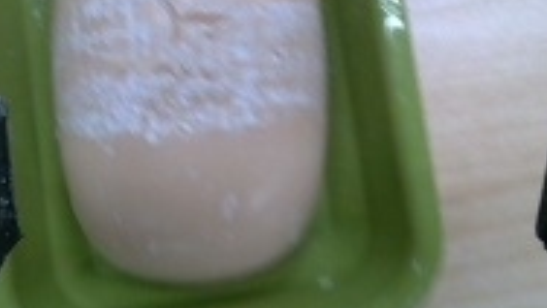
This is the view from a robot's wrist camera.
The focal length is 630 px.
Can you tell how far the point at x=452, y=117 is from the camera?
16.7 cm

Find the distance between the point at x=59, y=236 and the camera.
14.2 cm

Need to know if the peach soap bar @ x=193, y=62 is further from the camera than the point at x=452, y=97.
nope

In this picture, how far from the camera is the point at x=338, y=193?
15.1 cm

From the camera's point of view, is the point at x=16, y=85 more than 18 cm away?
nope

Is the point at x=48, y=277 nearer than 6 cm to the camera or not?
nope

